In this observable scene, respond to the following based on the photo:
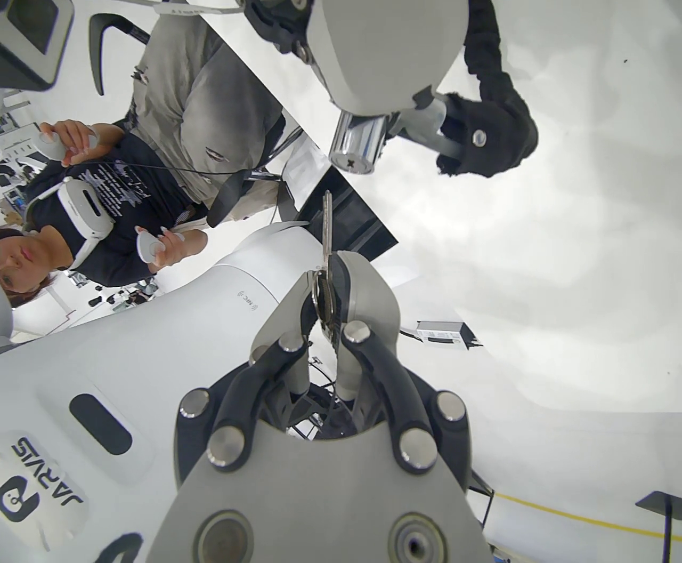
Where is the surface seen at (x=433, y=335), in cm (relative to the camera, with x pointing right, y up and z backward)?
(55.6, -34.1, -137.2)

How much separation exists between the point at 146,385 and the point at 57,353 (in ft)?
0.299

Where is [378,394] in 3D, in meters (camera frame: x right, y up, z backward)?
(0.013, -0.034, -0.069)

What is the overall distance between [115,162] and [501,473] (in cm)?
316.6

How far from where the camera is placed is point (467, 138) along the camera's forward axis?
0.101 meters

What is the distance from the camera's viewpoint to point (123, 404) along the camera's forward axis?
0.244 meters

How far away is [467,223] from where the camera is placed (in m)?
0.336

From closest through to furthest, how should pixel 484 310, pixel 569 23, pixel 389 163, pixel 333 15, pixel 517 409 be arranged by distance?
pixel 333 15 → pixel 569 23 → pixel 389 163 → pixel 484 310 → pixel 517 409

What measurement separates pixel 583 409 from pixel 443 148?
1.819ft

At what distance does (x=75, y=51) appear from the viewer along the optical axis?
191.9cm

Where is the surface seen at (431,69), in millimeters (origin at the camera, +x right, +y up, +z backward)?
(33, 67, -79)

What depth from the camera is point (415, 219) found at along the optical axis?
0.381 metres

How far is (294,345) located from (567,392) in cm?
53.8

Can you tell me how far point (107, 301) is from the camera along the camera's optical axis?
567.7cm

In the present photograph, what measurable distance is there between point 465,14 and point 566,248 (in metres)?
0.313

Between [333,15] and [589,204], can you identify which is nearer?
[333,15]

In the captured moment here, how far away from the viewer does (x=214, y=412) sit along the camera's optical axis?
70mm

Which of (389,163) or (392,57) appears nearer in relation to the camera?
(392,57)

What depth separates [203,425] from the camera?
6.6cm

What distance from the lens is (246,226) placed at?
1.959 meters

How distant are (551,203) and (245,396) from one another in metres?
0.349

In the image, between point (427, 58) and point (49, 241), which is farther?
point (49, 241)

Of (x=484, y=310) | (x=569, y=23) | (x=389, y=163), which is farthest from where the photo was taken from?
(x=484, y=310)
